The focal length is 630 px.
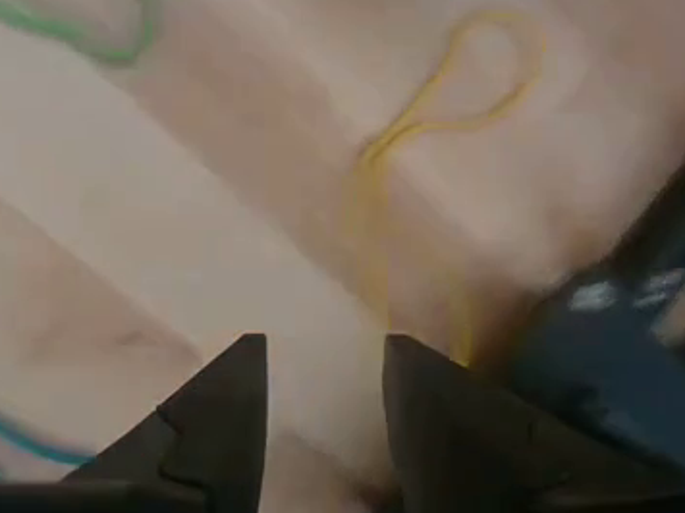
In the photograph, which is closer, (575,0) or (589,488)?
(589,488)

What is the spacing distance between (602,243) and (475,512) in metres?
0.179

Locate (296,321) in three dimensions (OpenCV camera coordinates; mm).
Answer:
(-15, 20, 197)

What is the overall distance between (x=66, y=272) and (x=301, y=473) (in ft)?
0.330

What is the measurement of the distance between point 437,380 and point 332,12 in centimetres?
13.0

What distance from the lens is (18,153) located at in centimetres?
15.9

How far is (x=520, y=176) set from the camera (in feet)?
0.705

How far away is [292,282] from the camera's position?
194mm

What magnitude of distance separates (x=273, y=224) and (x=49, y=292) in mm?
67

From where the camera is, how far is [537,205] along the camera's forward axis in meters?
0.219

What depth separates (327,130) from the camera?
0.189 meters

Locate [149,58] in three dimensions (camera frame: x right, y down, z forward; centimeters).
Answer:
(-5.3, -5.4, 16.7)

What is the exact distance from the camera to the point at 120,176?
170mm

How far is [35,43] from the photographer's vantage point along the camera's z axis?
156 mm

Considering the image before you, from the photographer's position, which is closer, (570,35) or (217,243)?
(217,243)

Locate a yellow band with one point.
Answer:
[458,91]

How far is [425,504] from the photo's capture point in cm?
8.8
